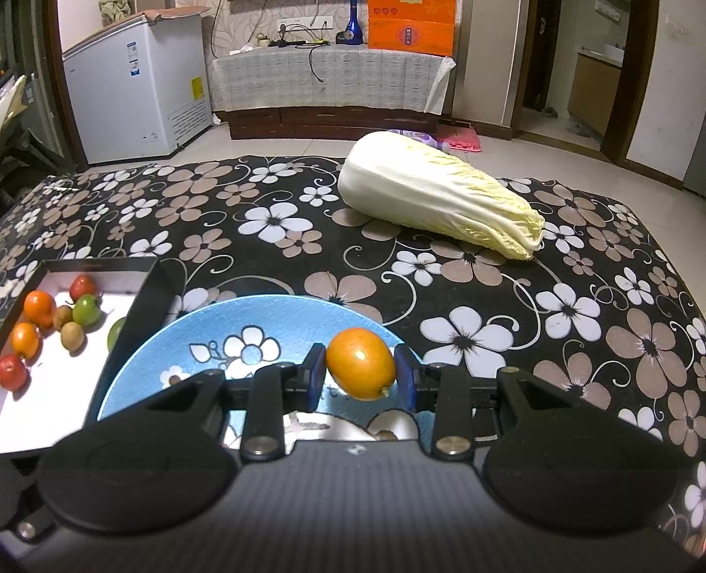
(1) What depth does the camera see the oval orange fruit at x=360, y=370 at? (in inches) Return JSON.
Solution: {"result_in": 5.0}
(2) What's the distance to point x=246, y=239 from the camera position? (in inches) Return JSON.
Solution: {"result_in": 12.1}
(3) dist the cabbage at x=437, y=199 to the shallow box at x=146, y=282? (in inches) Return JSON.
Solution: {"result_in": 9.7}
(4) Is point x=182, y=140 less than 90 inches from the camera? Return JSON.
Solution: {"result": true}
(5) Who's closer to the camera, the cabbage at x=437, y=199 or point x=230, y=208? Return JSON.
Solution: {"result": "cabbage at x=437, y=199"}
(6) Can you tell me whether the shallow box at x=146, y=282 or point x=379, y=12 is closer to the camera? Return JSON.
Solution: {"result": "shallow box at x=146, y=282"}
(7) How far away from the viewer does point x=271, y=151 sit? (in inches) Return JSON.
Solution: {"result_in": 61.4}
